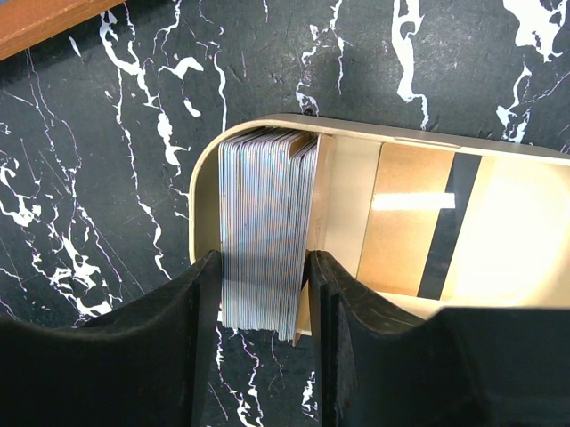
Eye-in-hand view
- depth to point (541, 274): 18.2 cm.
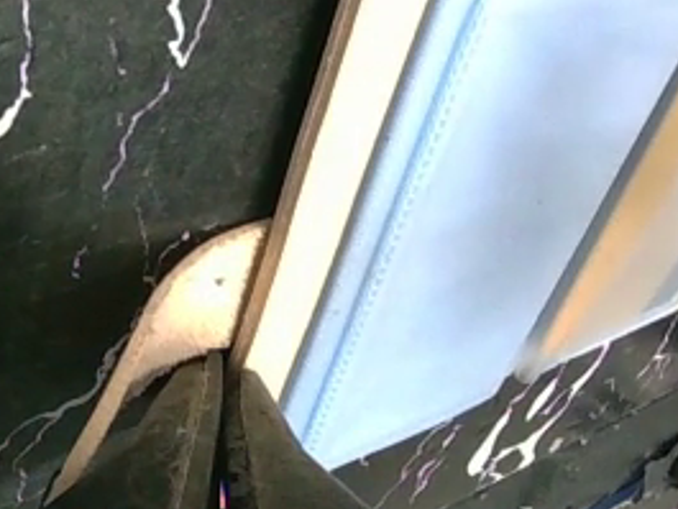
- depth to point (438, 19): 12.0 cm.
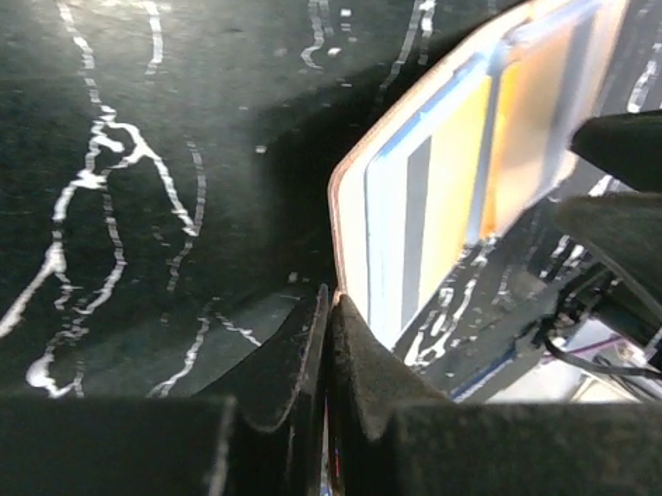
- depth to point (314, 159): 14.8 cm.
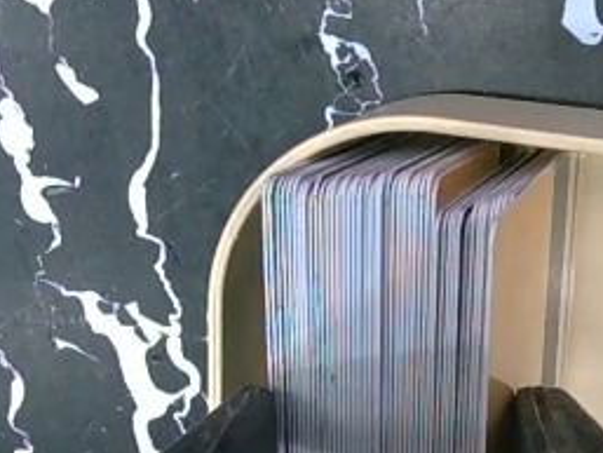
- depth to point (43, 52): 21.2 cm.
